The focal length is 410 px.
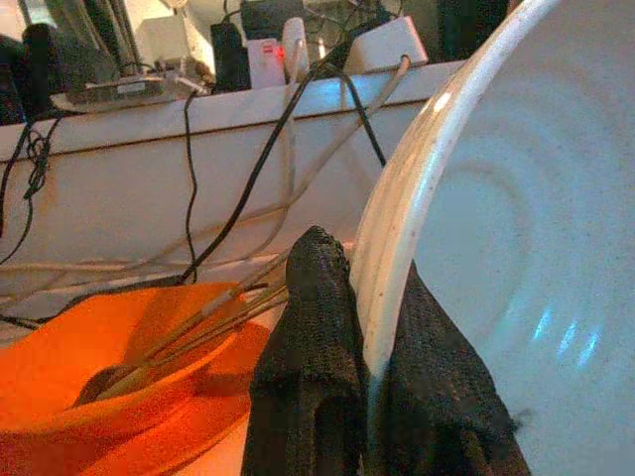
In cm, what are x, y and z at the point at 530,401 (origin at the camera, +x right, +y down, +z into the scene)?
(7.9, 6.0, 14.8)

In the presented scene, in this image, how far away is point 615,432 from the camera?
142 millimetres

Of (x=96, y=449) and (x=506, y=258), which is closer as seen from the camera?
(x=506, y=258)

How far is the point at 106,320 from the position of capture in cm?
36.0

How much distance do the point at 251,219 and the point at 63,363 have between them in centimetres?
23.4

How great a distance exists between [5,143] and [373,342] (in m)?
0.51

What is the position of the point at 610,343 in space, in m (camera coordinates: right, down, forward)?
(0.110, 0.039, 0.149)

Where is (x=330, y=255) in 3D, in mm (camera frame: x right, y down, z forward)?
(3, 3, 86)

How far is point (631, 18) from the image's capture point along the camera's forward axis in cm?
9.7

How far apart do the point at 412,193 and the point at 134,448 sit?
283 mm

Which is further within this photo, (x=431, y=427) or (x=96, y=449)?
(x=96, y=449)

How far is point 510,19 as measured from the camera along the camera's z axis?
0.212ft

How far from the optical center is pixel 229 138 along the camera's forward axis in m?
0.45

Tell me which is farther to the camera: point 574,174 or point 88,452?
point 88,452

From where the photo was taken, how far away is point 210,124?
0.44m

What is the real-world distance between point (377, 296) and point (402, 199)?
15 mm

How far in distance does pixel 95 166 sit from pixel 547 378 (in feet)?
1.55

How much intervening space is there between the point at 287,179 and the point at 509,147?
0.35 m

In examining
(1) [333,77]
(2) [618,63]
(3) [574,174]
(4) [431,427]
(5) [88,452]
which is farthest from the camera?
(1) [333,77]

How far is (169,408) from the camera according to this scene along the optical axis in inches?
11.14

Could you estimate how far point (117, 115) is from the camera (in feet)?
1.39

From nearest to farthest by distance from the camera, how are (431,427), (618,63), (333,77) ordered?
(431,427) → (618,63) → (333,77)

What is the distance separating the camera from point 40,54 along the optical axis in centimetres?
45.5
